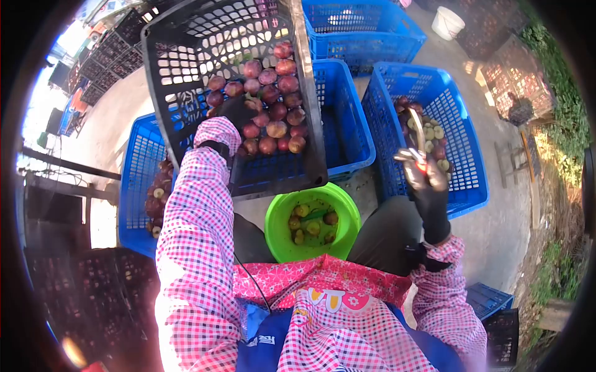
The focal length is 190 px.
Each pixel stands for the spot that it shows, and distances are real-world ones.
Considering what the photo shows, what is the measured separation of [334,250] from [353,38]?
0.84 m

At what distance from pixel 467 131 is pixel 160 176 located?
1336 millimetres

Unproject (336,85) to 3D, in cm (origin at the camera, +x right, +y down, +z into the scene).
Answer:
(10.9, -38.1, 60.8)

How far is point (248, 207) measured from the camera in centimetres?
78.6

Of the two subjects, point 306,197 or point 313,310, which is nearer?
point 313,310

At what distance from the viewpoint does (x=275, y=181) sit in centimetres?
46.8

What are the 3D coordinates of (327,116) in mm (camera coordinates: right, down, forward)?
(89, -319, 766)

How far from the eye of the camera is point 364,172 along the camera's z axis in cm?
76.2

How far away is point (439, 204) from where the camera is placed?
0.818 ft

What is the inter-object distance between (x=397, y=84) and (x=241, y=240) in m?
0.78

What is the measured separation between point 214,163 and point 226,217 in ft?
0.32

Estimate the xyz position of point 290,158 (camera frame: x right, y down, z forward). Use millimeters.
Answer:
(-48, -98, 559)

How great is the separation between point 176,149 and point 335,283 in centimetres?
49.6

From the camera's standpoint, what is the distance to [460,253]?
0.757 feet

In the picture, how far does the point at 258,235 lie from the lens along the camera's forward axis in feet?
1.72

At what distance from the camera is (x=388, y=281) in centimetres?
35.4

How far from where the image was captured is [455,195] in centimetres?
62.5

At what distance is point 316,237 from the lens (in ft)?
2.45

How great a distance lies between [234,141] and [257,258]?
0.29m
